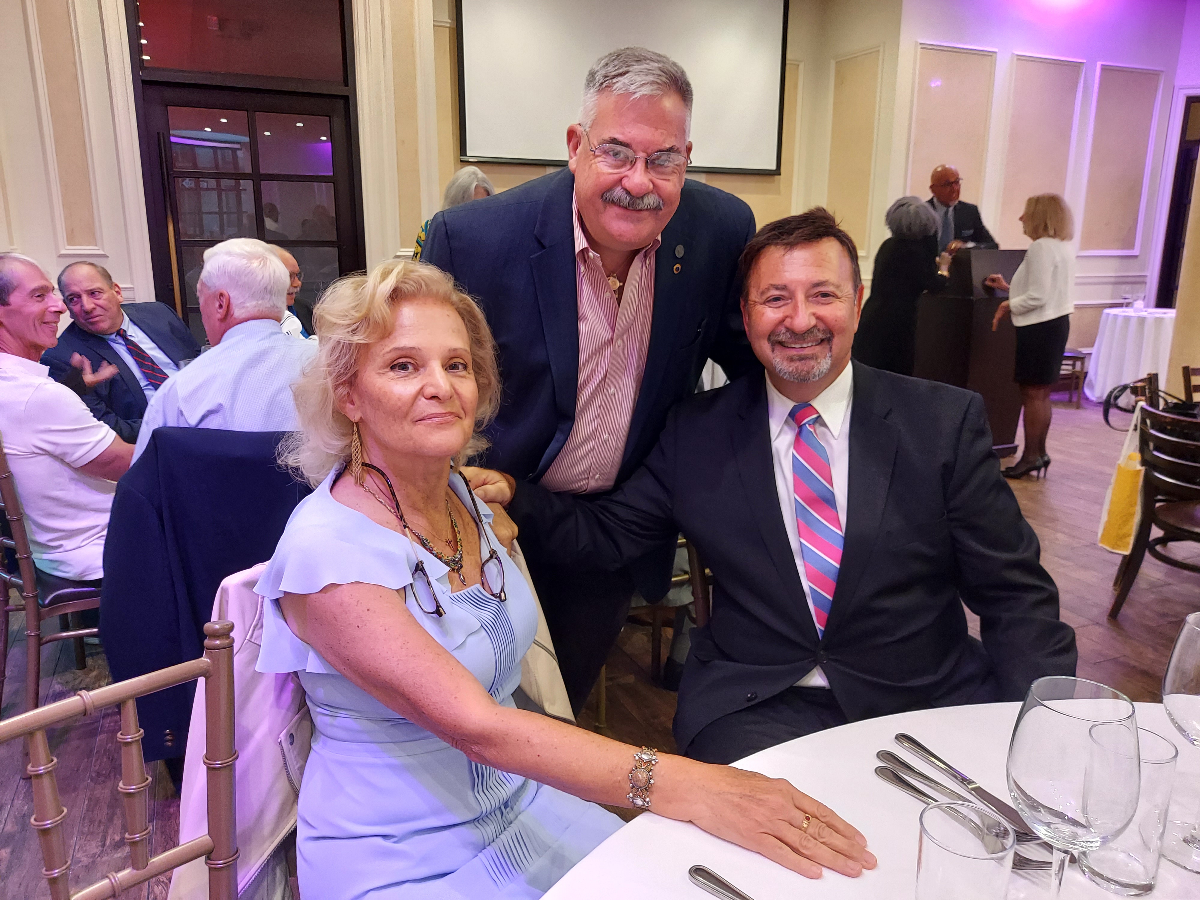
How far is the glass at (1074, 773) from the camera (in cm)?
67.9
